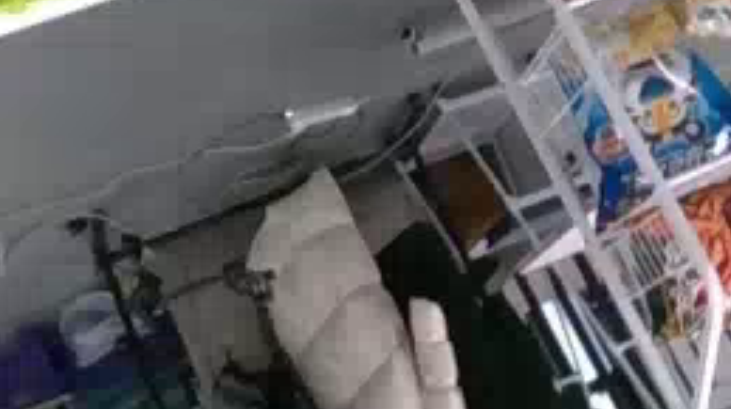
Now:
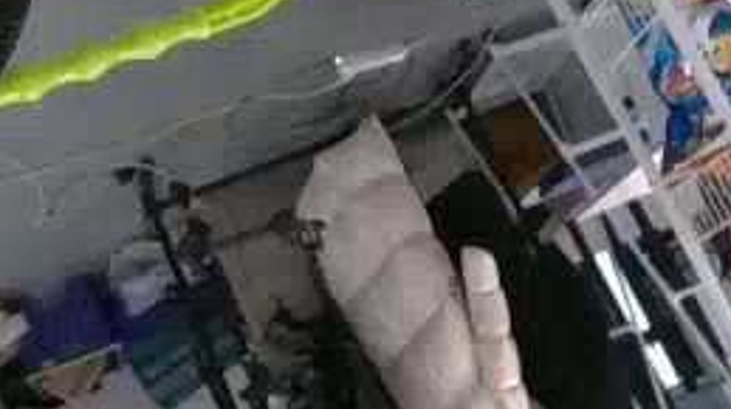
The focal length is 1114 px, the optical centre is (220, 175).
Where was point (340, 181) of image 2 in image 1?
[290, 233]
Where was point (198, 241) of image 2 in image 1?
[150, 292]
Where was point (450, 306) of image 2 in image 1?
[397, 357]
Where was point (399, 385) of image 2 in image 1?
out of view
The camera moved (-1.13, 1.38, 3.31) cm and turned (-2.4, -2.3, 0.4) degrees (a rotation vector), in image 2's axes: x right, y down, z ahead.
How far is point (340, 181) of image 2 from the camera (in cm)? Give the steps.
Same point in image 1: (290, 233)
Lens distortion: small
With the camera's turn undone = (290, 233) rotated by (2.4, 2.3, -0.4) degrees = (335, 186)
Shift in x = 335 - 340 = -5 px, too small to triangulate
Estimated depth ≈ 340.8 cm
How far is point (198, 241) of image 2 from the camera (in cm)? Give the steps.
Same point in image 1: (150, 292)
Lens distortion: small
With the camera's turn undone = (150, 292) rotated by (2.4, 2.3, -0.4) degrees = (196, 245)
Shift in y = 245 - 241 = 4 px, too small to triangulate
Estimated depth ≈ 319.5 cm
